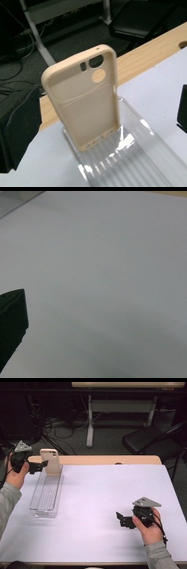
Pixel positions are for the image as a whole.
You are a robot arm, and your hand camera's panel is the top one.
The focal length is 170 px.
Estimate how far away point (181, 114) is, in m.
0.097
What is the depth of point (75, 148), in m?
0.282
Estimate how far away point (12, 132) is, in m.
0.069
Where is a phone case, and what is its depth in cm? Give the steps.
Location: (84, 105)
Edge pixels: (57, 113), (117, 83)
Span in the image = sqrt((117 - 57)^2 + (113 - 83)^2) = 67 px
Actual span: about 8.0 cm
Depth = focal length * actual span / span in the image = 170 * 8.0 / 67 = 20.3 cm
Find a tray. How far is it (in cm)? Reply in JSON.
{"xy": [136, 160], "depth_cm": 25.9}
